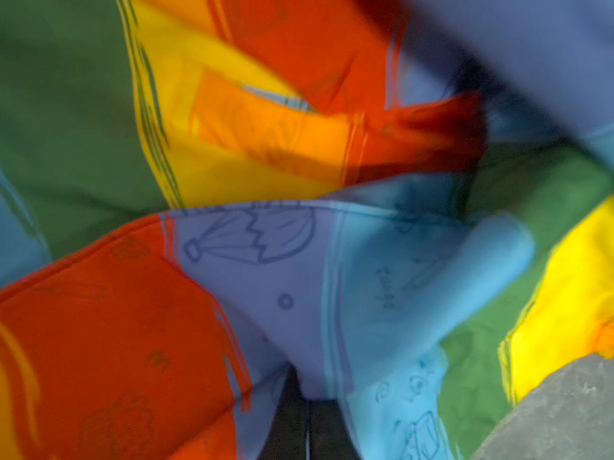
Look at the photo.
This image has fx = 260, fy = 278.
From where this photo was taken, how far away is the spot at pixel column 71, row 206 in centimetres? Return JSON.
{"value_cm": 9}
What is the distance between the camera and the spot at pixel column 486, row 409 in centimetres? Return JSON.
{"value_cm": 15}
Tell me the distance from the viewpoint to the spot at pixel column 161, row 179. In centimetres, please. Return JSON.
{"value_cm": 9}
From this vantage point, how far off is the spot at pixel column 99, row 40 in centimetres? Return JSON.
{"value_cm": 8}
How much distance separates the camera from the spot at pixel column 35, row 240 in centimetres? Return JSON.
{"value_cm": 9}
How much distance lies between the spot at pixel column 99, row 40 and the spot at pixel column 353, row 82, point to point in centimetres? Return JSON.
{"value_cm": 8}
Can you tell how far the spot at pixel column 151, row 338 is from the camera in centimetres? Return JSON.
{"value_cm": 10}
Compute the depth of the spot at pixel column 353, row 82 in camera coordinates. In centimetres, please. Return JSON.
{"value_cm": 9}
